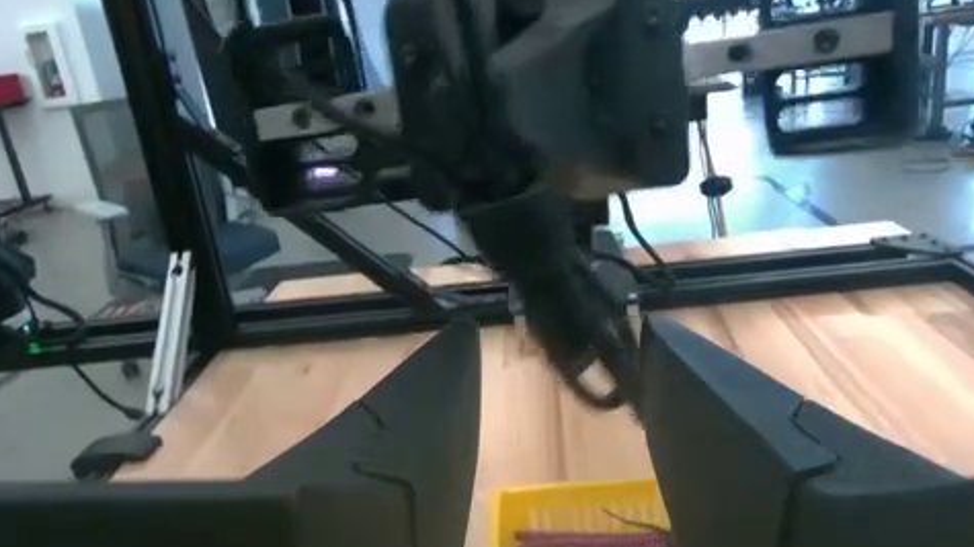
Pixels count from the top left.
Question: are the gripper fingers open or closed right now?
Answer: open

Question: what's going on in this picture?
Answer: a robot gripper's dark fingers are over a wooden table with a yellow basket below, and another blurry black robot arm and a black metal frame are in front of them.

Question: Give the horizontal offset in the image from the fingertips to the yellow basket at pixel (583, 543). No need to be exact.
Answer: right by 3 cm

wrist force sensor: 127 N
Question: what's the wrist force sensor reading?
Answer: the wrist force sensor reads 127 N.

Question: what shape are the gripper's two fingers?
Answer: tapered wedges

